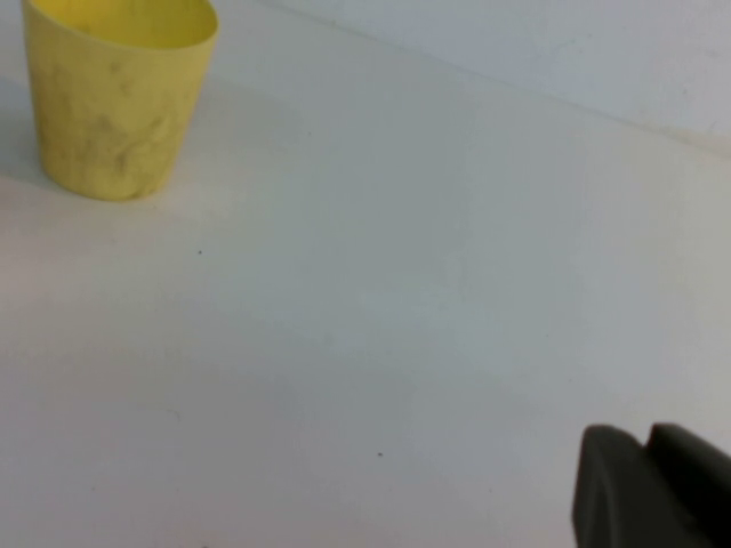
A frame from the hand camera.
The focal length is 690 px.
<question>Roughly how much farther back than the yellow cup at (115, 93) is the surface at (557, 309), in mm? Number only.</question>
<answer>107</answer>
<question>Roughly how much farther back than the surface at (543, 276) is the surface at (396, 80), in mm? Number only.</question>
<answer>105</answer>
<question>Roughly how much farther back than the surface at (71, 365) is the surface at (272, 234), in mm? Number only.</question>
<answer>86</answer>
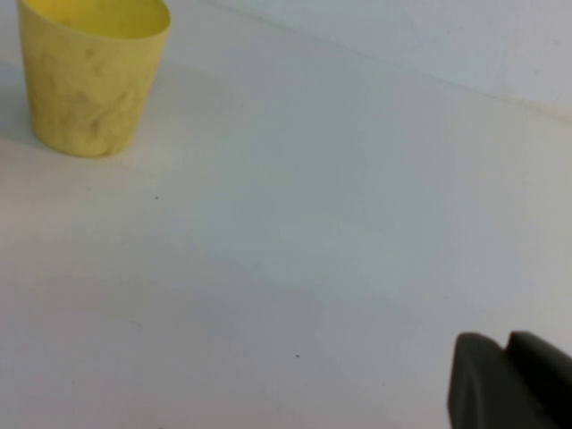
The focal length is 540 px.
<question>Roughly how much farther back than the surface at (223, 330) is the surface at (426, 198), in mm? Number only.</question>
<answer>141</answer>
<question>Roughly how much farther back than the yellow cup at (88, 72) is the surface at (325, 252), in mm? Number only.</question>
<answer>64</answer>
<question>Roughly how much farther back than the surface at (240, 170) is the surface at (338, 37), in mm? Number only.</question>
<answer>183</answer>
